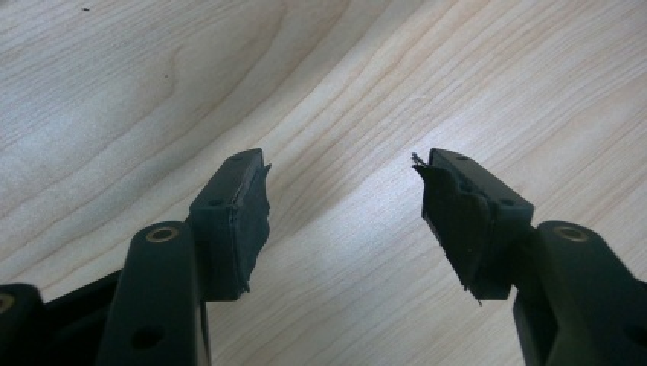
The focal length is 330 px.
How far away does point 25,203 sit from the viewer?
0.119 m

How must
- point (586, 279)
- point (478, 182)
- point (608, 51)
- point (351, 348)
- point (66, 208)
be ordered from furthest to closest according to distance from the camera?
point (608, 51) → point (351, 348) → point (66, 208) → point (478, 182) → point (586, 279)

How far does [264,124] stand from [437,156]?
0.068 metres

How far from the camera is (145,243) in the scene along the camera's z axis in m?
0.070

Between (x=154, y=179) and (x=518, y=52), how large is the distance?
17.3 centimetres

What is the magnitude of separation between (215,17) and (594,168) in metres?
0.195

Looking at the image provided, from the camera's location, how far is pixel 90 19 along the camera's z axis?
0.121 m

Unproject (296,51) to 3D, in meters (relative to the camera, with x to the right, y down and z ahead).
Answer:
(-0.011, -0.055, 0.136)

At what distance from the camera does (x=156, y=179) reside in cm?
12.7

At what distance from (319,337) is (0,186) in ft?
0.436

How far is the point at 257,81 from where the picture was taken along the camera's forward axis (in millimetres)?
134

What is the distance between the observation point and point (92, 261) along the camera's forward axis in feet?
0.405

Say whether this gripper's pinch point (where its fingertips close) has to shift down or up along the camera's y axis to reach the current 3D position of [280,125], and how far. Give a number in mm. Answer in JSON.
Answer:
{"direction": "up", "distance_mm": 19}

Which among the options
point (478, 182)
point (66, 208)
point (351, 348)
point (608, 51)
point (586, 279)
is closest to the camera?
point (586, 279)

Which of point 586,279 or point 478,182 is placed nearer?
point 586,279

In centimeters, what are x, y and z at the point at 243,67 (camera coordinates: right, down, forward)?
(-3.2, -4.6, 13.2)

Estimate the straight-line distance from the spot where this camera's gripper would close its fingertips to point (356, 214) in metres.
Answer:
0.042

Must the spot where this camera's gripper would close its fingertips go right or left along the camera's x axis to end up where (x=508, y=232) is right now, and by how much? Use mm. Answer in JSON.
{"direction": "right", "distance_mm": 38}

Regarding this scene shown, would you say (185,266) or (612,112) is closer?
(185,266)

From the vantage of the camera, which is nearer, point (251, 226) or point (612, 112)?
point (251, 226)

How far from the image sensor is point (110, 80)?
12.3 cm

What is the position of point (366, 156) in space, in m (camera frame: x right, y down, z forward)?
(0.019, -0.012, 0.144)

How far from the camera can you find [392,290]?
0.149 metres

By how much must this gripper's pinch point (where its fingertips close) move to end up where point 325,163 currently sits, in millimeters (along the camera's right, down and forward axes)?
(-4, -4, 33)

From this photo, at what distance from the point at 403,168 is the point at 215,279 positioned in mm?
96

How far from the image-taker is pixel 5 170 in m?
0.117

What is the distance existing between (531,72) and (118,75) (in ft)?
0.598
